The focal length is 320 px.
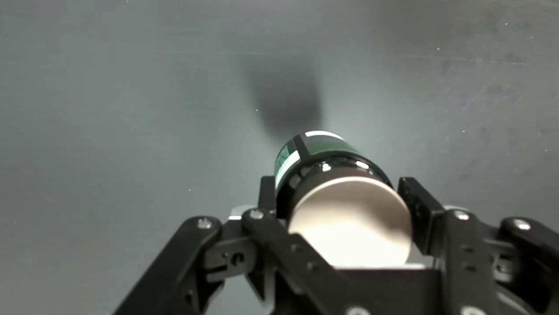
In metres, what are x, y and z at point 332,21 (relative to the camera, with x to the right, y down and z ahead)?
(0.049, -0.125, 0.300)

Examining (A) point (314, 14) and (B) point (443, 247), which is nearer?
(B) point (443, 247)

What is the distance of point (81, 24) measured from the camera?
0.29 meters

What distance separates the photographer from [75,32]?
29.4 cm

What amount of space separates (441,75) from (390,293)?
0.947 feet

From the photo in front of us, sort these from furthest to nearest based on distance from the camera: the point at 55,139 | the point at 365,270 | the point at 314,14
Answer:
1. the point at 55,139
2. the point at 314,14
3. the point at 365,270

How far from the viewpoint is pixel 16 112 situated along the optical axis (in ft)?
1.03

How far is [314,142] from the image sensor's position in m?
0.20

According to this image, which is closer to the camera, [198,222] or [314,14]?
[198,222]

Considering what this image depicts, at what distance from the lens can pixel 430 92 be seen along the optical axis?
0.32 meters

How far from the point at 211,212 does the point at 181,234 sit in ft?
0.82

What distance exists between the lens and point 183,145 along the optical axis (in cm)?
32.8

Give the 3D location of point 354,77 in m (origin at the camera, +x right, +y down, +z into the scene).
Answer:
(0.072, -0.078, 0.314)

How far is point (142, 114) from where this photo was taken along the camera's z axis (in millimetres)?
318

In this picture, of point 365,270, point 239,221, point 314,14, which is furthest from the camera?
point 314,14

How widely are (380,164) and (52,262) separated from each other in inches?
14.76

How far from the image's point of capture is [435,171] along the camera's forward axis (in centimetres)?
34.5

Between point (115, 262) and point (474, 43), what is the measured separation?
0.44 metres

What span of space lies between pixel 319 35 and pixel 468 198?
9.37 inches

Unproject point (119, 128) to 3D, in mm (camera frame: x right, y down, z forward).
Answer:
(-158, -28, 321)

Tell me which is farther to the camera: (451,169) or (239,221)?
(451,169)

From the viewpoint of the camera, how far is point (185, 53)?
303mm

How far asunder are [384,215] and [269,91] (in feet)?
0.67
